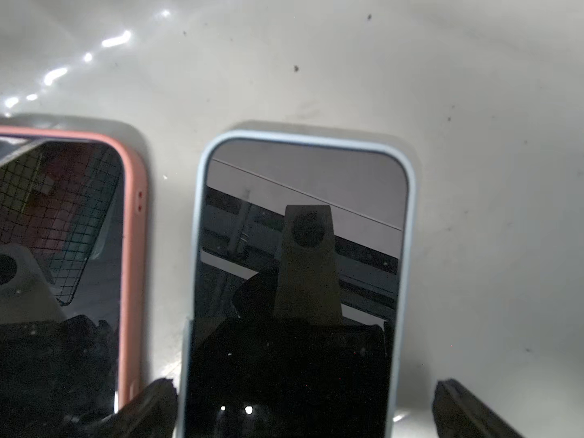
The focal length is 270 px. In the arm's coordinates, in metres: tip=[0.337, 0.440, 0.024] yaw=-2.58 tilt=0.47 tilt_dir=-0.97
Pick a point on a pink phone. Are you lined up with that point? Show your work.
Pink phone: at (36, 210)
Spot straight below the gripper: (312, 392)
Offset right in the image ~ -0.098 m
Offset up in the image ~ 0.060 m
Image right, in the arm's axes = (cos(yaw), sin(yaw)) = (cos(-2.58), sin(-2.58)) = (-0.846, -0.533)
Image up, in the arm's axes = (-sin(yaw), cos(yaw)) = (0.533, -0.846)
Move = offset right * image right + offset up * image up = -0.098 * (-0.846, -0.533) + 0.060 * (0.533, -0.846) = (0.115, 0.001) m
Goal = tip + move = (0.337, 0.440) + (0.115, 0.001) = (0.452, 0.441) m
Distance to move = sqrt(0.115**2 + 0.001**2) = 0.115 m
Lined up (within 0.02 m)? 0.115 >= 0.02, so no
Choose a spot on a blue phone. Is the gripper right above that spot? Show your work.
Blue phone: at (302, 252)
Spot straight below the gripper: (312, 392)
Offset right in the image ~ -0.004 m
Offset up in the image ~ 0.046 m
Image right, in the arm's axes = (cos(yaw), sin(yaw)) = (cos(-2.58), sin(-2.58)) = (-0.846, -0.533)
Image up, in the arm's axes = (-sin(yaw), cos(yaw)) = (0.533, -0.846)
Move = offset right * image right + offset up * image up = -0.004 * (-0.846, -0.533) + 0.046 * (0.533, -0.846) = (0.028, -0.037) m
Goal = tip + move = (0.337, 0.440) + (0.028, -0.037) = (0.365, 0.403) m
Distance to move = sqrt(0.028**2 + (-0.037)**2) = 0.046 m
Lined up (within 0.02 m)? 0.046 >= 0.02, so no
